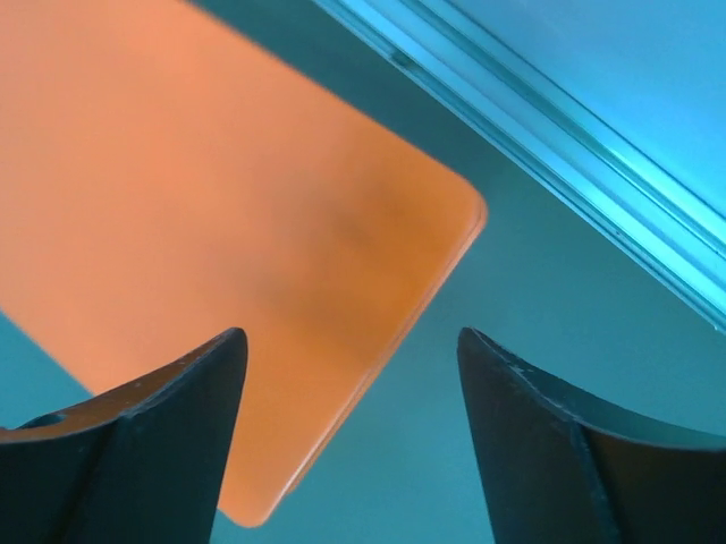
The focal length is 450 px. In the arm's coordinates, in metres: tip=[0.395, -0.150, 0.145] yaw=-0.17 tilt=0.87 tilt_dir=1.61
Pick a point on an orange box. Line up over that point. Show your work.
Orange box: pixel (193, 193)
Where the gripper would land: (380, 318)
Offset right in the picture: about -0.092 m
Offset up in the picture: about 0.058 m
Picture right, in the arm's axes = (cos(yaw), sin(yaw)) = (cos(-0.17), sin(-0.17)) = (0.986, -0.169)
Picture up, in the arm's axes = (-sin(yaw), cos(yaw)) = (0.169, 0.986)
Move = offset right * picture right + offset up * picture up = -0.092 * (0.986, -0.169) + 0.058 * (0.169, 0.986) = (-0.081, 0.073) m
Goal = tip + move = (0.395, -0.150) + (-0.081, 0.073) = (0.314, -0.077) m
Length of the move = sqrt((-0.081)^2 + 0.073^2) = 0.109 m
Lined up to begin with (within 0.02 m)? 0.109 >= 0.02, so no
